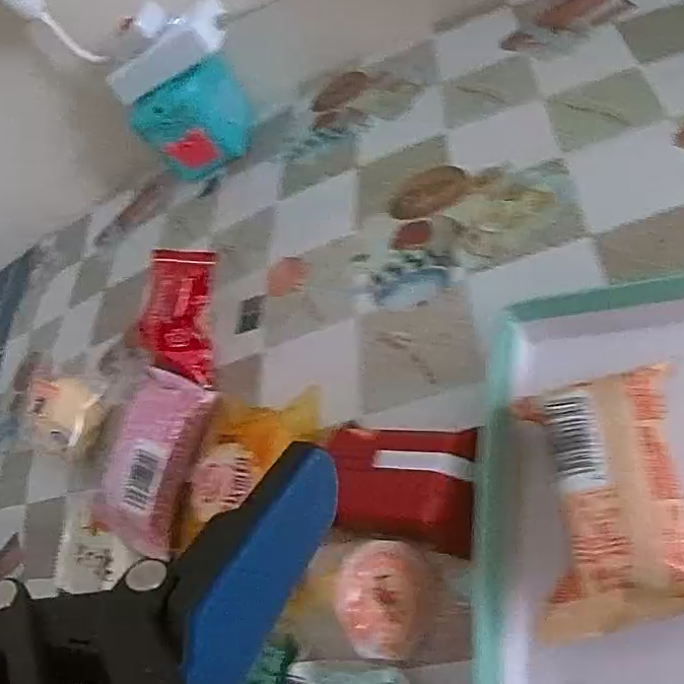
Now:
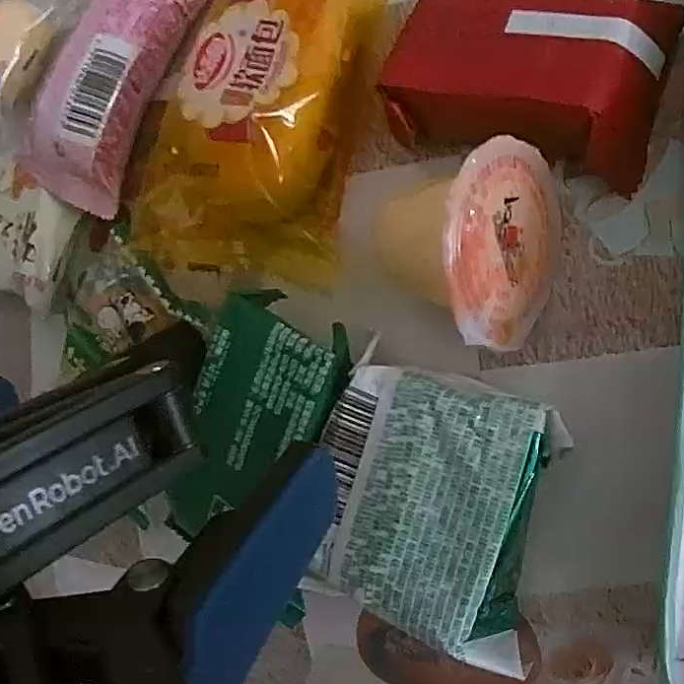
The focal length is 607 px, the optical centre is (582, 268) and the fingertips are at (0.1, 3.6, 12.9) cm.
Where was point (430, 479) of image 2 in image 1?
out of view
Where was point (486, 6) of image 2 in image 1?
[363, 445]
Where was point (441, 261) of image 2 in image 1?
[337, 616]
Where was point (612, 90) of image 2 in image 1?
[438, 503]
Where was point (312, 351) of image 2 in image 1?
[272, 650]
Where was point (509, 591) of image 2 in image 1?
out of view
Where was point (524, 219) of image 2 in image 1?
[397, 585]
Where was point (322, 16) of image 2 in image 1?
[272, 453]
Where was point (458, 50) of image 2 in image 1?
[349, 478]
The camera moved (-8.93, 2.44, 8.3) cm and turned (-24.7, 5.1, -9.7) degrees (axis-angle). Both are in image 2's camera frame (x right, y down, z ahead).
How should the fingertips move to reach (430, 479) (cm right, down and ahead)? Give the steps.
In image 1: out of view, so can't triangulate
Depth ≈ 12.6 cm
Right of the camera ≈ -3.4 cm
Down from the camera ≈ 4.7 cm
Offset = (right, down, depth) − fingertips = (-3.4, 4.7, 12.6) − (0.1, 3.6, 12.9) = (-3.5, 1.1, -0.3) cm
Between the fingers? maybe
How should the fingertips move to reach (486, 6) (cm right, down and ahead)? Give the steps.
In image 1: (363, 445)
Lens distortion: too large to triangulate
Depth ≈ 15.0 cm
Right of the camera ≈ -2.6 cm
Down from the camera ≈ -7.0 cm
Offset = (right, down, depth) − fingertips = (-2.6, -7.0, 15.0) − (0.1, 3.6, 12.9) = (-2.7, -10.6, 2.1) cm
Between the fingers? no
